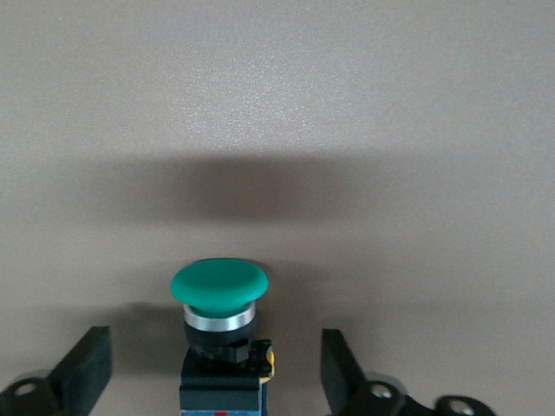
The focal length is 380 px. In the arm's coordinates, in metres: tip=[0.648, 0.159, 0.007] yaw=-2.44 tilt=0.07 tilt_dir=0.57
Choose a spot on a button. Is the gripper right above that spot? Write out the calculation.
Button: pixel (219, 342)
Going straight down, the gripper lands at: (219, 340)
Offset right in the picture ≈ 0.001 m
Offset up in the picture ≈ 0.008 m
Picture right, in the arm's axes = (cos(yaw), sin(yaw)) = (cos(-2.44), sin(-2.44)) = (-0.764, -0.645)
Picture up, in the arm's axes = (-sin(yaw), cos(yaw)) = (0.645, -0.764)
Move = offset right × picture right + offset up × picture up = 0.001 × (-0.764, -0.645) + 0.008 × (0.645, -0.764) = (0.004, -0.007) m
New position = tip + move = (0.648, 0.159) + (0.004, -0.007) = (0.652, 0.152) m
Length of the move = √(0.004² + (-0.007)²) = 0.008 m
Lined up (within 0.02 m)? 0.008 < 0.02, so yes
